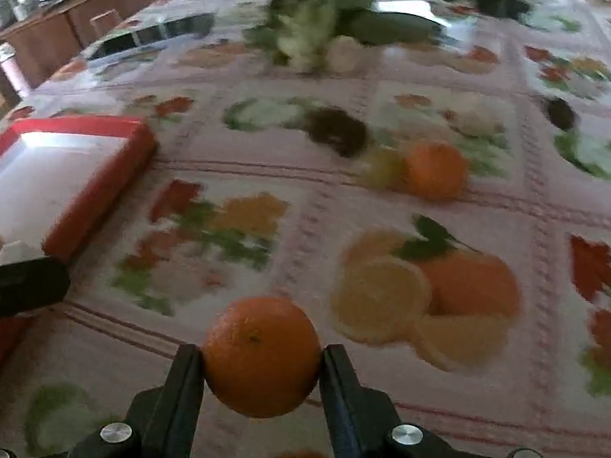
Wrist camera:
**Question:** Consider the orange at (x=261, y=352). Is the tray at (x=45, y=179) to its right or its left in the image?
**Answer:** Left

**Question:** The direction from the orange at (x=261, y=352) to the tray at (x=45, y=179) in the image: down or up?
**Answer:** Up

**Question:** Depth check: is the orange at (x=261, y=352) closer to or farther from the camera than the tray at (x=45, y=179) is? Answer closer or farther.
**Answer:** Closer

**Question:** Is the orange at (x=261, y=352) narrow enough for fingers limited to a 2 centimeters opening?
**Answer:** No

